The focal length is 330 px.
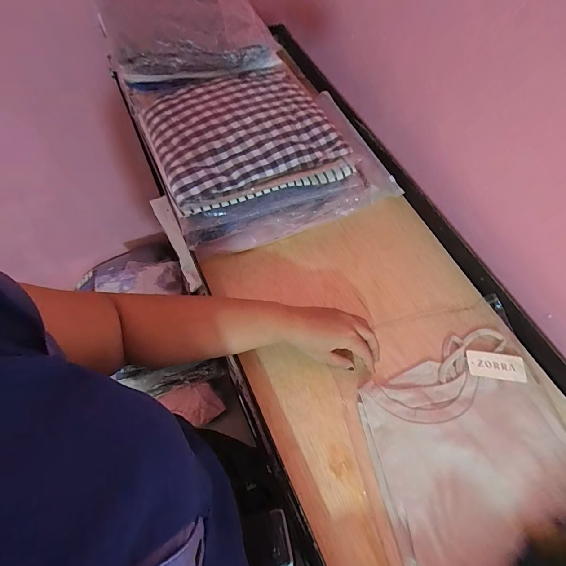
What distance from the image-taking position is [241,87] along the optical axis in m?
0.517

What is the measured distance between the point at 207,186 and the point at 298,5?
65.1 cm

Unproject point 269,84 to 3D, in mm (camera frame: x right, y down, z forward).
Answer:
(-21, -320, 528)

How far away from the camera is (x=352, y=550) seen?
36.3 centimetres

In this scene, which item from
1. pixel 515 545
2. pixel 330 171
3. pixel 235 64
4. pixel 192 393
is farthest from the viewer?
pixel 192 393

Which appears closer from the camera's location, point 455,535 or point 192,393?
point 455,535

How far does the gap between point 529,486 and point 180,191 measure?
21.62 inches

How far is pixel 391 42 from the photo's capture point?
644mm

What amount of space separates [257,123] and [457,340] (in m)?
0.431

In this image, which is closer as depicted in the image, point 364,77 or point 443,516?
point 443,516

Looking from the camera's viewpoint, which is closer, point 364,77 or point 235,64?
point 235,64

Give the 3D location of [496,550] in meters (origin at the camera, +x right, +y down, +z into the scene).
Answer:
(0.227, 0.285, 0.350)

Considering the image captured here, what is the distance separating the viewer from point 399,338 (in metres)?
0.482

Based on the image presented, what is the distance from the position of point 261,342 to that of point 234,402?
0.915 metres

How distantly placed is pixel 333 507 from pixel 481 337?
312 millimetres

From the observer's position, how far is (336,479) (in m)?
0.394

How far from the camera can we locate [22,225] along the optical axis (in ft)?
3.329

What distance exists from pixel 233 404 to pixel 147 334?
948 millimetres

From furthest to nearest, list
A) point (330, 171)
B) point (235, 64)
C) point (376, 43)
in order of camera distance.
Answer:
point (376, 43), point (235, 64), point (330, 171)

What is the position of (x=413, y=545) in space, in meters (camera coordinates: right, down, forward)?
(0.144, 0.290, 0.362)

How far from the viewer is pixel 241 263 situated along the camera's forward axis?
52.0 cm

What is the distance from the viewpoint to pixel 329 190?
514 mm

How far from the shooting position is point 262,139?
46.9cm
